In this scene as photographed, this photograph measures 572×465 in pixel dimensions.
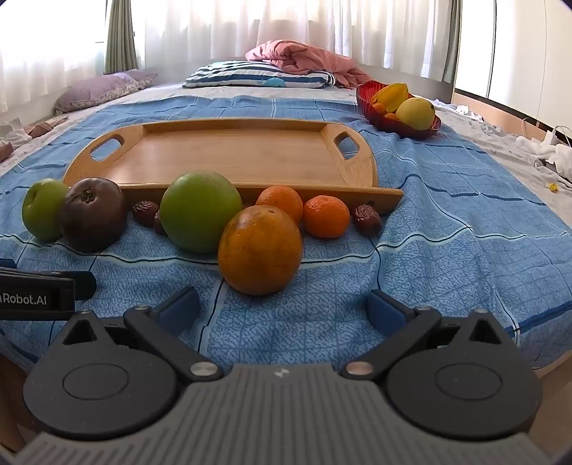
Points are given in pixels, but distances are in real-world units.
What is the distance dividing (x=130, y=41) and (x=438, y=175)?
191.6 centimetres

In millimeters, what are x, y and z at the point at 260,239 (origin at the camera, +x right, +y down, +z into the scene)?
(-11, 6, 136)

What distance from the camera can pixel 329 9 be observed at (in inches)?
49.46

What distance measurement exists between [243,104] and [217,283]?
22.49 inches

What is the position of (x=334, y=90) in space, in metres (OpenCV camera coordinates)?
(0.234, -0.617, 1.076)

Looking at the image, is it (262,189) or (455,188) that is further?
(455,188)

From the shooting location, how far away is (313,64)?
1.063 meters

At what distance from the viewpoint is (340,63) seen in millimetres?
1252

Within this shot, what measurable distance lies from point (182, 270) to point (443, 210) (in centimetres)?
25.0

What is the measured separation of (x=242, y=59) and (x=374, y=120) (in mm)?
1332

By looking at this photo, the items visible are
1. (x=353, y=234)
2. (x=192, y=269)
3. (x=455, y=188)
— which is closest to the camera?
(x=192, y=269)

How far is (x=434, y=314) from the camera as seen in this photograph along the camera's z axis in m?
0.077

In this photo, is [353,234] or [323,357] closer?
[323,357]

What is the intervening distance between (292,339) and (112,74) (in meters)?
1.756

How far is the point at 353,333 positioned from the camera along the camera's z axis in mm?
130

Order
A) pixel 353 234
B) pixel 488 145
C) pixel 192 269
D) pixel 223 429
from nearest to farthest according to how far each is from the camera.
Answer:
pixel 223 429
pixel 192 269
pixel 353 234
pixel 488 145

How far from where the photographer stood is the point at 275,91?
921 mm

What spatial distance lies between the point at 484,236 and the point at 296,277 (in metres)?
0.195

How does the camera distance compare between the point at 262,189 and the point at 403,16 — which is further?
the point at 403,16

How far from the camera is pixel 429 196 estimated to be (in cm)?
27.0

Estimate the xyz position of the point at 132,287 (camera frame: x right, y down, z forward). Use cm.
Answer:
(-9.7, 3.8, 15.0)

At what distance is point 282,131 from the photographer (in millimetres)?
413

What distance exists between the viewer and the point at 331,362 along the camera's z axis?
0.376 ft
